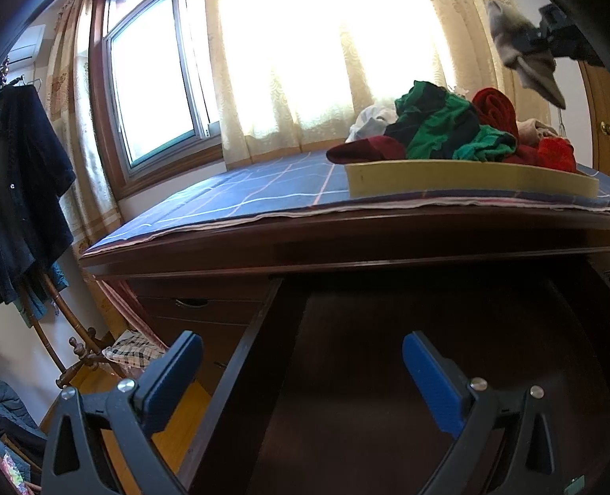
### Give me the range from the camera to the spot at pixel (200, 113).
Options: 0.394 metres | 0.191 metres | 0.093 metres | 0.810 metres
0.810 metres

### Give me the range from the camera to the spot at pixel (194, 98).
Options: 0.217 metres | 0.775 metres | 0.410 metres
0.775 metres

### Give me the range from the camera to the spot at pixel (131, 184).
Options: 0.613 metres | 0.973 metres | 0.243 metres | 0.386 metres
0.973 metres

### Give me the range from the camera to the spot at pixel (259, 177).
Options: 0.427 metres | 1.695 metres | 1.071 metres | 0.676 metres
0.427 metres

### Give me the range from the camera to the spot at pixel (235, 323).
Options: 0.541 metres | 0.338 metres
0.338 metres

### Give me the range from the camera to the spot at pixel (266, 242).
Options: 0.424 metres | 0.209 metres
0.209 metres

